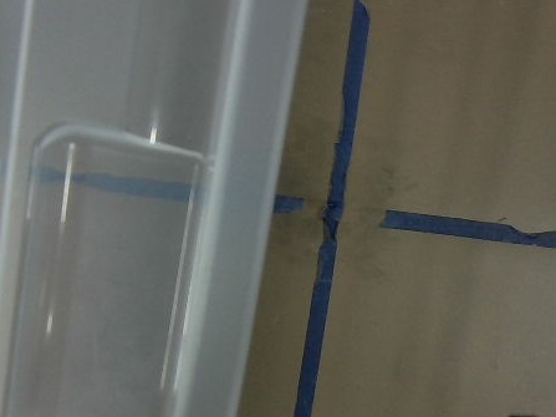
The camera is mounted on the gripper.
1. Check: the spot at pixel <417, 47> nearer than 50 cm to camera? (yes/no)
yes
